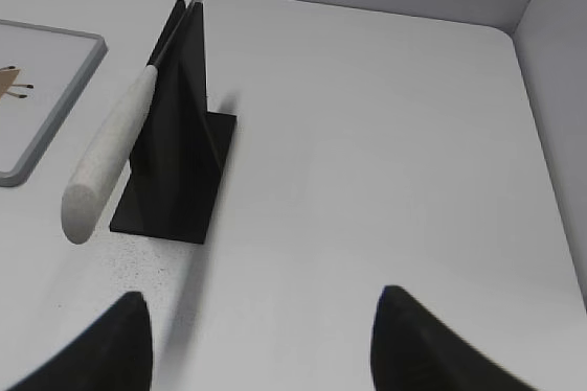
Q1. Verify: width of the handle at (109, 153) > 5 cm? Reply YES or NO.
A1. NO

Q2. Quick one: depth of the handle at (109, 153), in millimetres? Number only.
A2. 273

